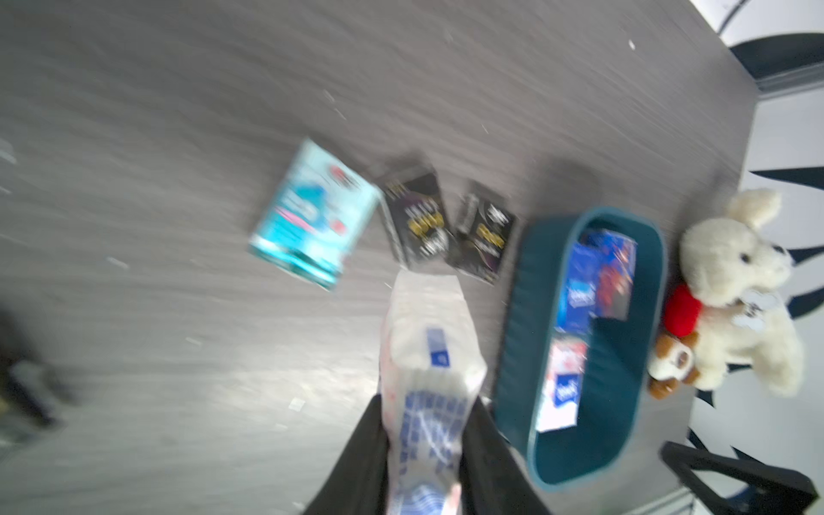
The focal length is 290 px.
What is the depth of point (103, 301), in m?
0.161
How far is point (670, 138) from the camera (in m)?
0.406
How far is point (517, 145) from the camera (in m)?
0.283
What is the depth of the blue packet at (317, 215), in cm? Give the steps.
Actual size ≈ 7.2 cm
Edges: (287, 271), (345, 165)
Apparent size = sqrt((345 - 287)^2 + (271 - 165)^2) = 121 px
Depth = focal length * actual size / apparent size = 290 * 7.2 / 121 = 17.3 cm
